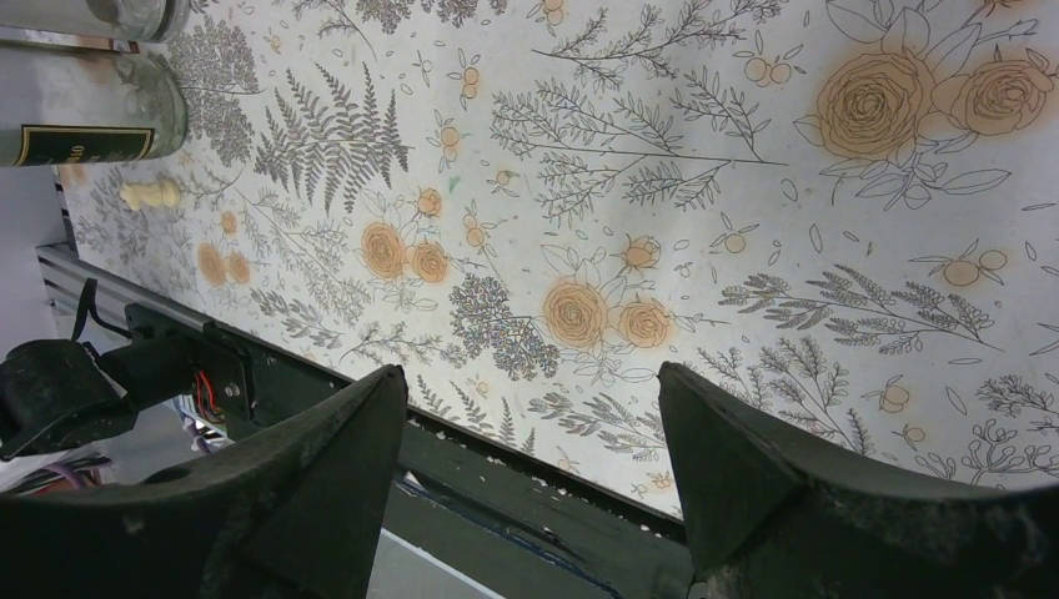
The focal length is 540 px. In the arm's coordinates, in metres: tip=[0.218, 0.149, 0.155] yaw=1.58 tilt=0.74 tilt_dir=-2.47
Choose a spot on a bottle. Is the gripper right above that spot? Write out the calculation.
Bottle: at (94, 102)
Where the gripper would land: (680, 261)
Error right in the image ~ -0.398 m
Error up in the image ~ 0.085 m
Image right, in the arm's axes = (cos(yaw), sin(yaw)) = (cos(1.58), sin(1.58)) = (-0.009, 1.000)
Image up, in the arm's axes = (-sin(yaw), cos(yaw)) = (-1.000, -0.009)
Move = error right * image right + error up * image up = -0.398 * (-0.009, 1.000) + 0.085 * (-1.000, -0.009) = (-0.081, -0.399) m
Goal = tip + move = (0.218, 0.149) + (-0.081, -0.399) = (0.137, -0.250) m
Length of the move = sqrt((-0.081)**2 + (-0.399)**2) = 0.407 m
Lined up (within 0.02 m)? 0.407 >= 0.02, so no
